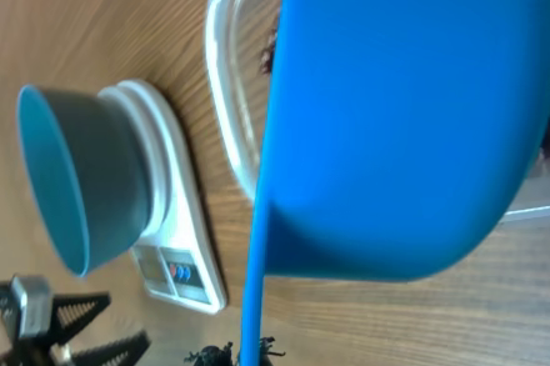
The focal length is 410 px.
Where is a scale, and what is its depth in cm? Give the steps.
Position in the image: (170, 251)
Edges: (128, 80), (186, 306)
Size in the image = √((186 − 128)² + (306 − 80)²) = 233 px
Real size ≈ 22.1 cm
Distance = focal length × real size / size in the image = 410 × 22.1 / 233 = 38.9 cm
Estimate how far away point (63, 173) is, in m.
0.42
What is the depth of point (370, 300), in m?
0.24
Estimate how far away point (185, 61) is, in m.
0.33
